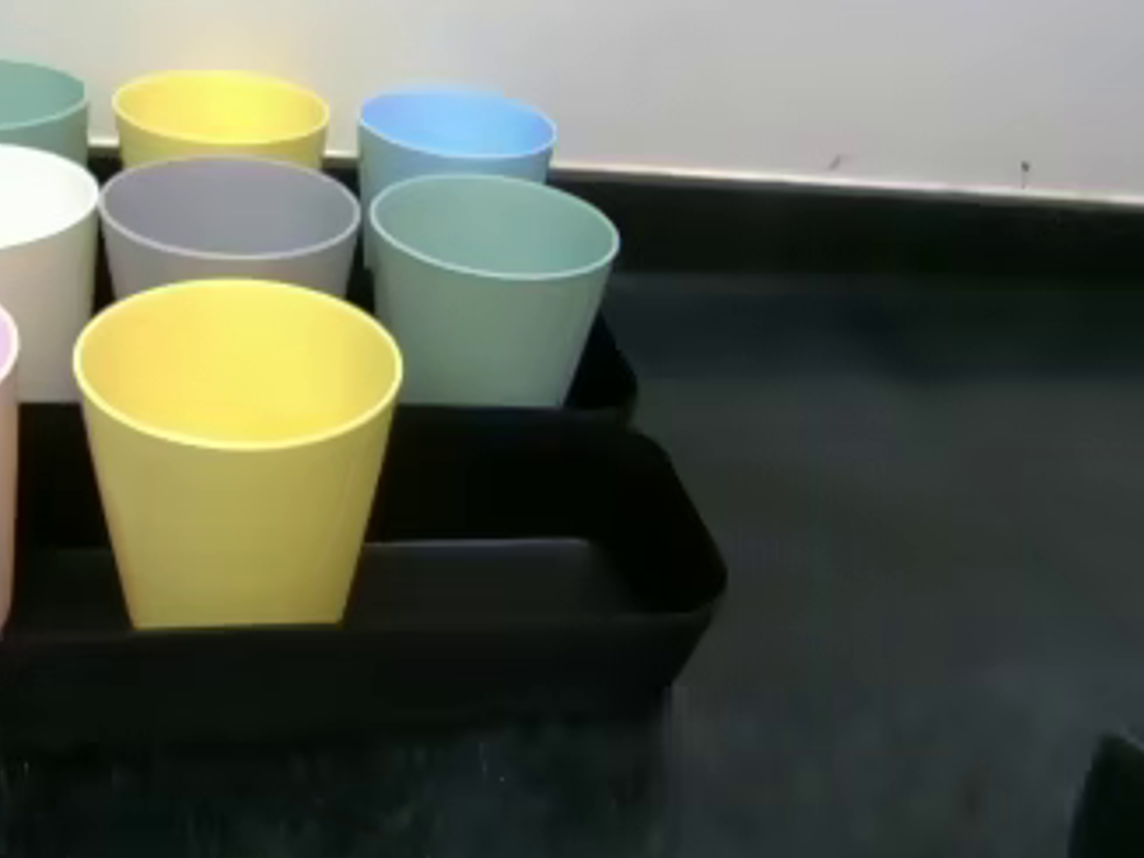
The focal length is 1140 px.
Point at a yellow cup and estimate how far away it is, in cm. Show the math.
Pixel: (236, 369)
Opposite edges: (234, 278), (247, 621)
Size in the image = sqrt((247 - 234)^2 + (621 - 278)^2) = 343 px
True size: about 8.4 cm
Depth = focal length * true size / size in the image = 1140 * 8.4 / 343 = 27.9 cm
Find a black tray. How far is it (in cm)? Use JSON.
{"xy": [540, 576], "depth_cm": 34.0}
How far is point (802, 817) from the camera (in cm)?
27.8
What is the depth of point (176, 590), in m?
0.256
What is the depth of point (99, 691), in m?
0.260
